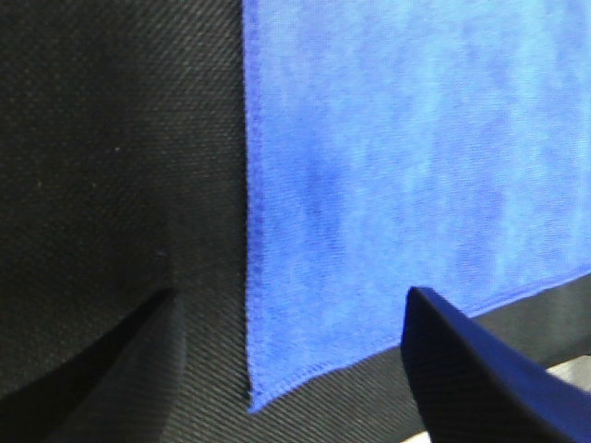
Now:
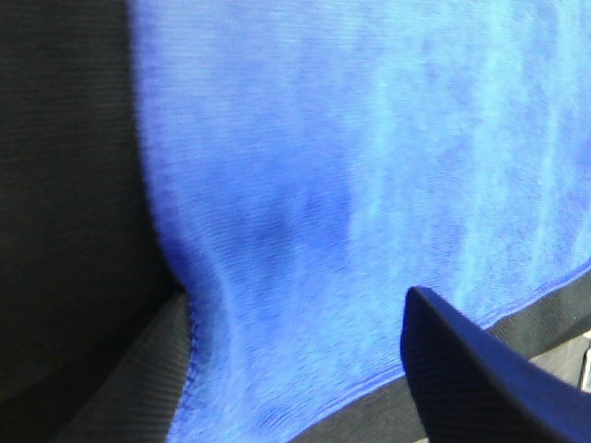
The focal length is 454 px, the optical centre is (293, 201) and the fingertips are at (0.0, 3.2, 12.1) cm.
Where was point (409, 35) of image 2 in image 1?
[452, 19]
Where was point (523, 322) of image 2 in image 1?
[563, 300]
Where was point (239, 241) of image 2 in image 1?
[314, 178]
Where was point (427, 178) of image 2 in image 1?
[469, 147]
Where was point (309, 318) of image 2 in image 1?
[369, 256]
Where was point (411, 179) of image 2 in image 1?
[455, 146]
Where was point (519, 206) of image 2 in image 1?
[557, 184]
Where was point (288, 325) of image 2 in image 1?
[352, 258]
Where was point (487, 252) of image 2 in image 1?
[527, 225]
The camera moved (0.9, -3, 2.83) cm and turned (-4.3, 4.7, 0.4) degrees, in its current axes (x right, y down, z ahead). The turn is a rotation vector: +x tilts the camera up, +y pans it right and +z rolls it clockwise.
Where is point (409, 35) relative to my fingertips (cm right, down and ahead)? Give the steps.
In image 1: (452, 19)
Lens distortion: small
Without the rotation = (452, 19) rotated by (4.3, -4.7, -0.4) degrees = (414, -18)
Disparity in y = -18 − 35 = -53 px
Pixels from centre = -18 − 201 = -219 px
Depth = (focal length × move down − pixels from centre × move ahead) ÷ disparity = (454 × (-3) − (-219) × 2.83) ÷ (-53) = (-1362 − (-619.77)) ÷ (-53) = -742.23 ÷ (-53) = 14.0 cm
Right of the camera = (x − centre x) × depth ÷ focal length = (409 − 293) × 14.0 ÷ 454 = 3.6 cm
Down from the camera = (y − centre y) × depth ÷ focal length = (35 − 201) × 14.0 ÷ 454 = -5.1 cm
From the fingertips = (right, down, depth) − fingertips = (3.6, -5.1, 14.0) − (0.0, 3.2, 12.1) = (3.6, -8.3, 1.9) cm
Is that point where the fingertips would close? no
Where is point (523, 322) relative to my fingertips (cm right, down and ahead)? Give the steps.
In image 1: (563, 300)
Lens distortion: small
Without the rotation = (563, 300) rotated by (4.3, -4.7, -0.4) degrees = (512, 260)
Disparity in y = 260 − 322 = -62 px
Pixels from centre = 260 − 201 = 59 px
Depth = (focal length × move down − pixels from centre × move ahead) ÷ disparity = (454 × (-3) − 59 × 2.83) ÷ (-62) = (-1362 − 166.97) ÷ (-62) = -1528.97 ÷ (-62) = 24.7 cm
Right of the camera ≈ 12.3 cm
Down from the camera ≈ 6.5 cm
From the fingertips = (right, down, depth) − fingertips = (12.3, 6.5, 24.7) − (0.0, 3.2, 12.1) = (12.3, 3.3, 12.6) cm
Is that point where the fingertips would close? no
